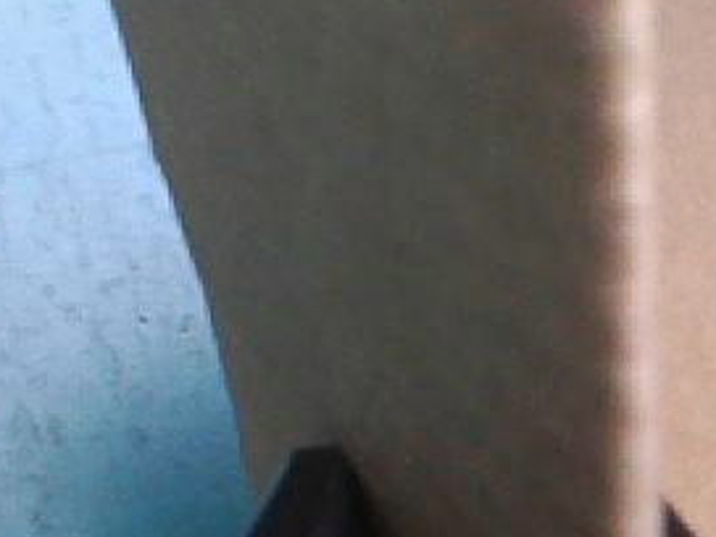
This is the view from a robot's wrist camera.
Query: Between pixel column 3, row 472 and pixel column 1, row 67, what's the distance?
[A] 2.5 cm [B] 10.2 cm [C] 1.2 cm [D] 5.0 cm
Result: B
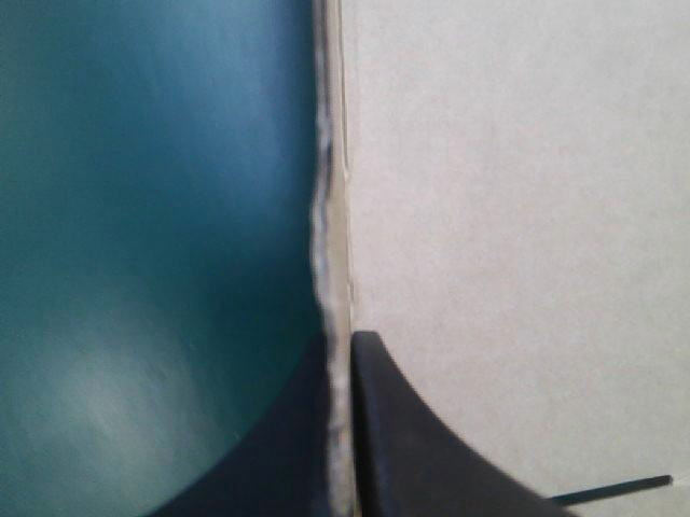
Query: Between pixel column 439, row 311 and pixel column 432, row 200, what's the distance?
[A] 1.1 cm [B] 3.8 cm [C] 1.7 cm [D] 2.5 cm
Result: B
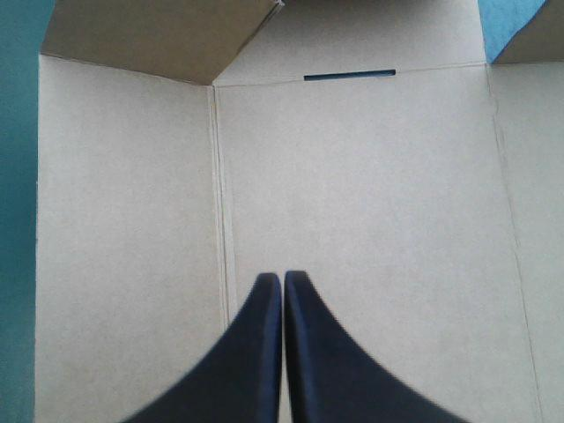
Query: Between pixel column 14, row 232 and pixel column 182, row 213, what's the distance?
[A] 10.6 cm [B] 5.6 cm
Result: A
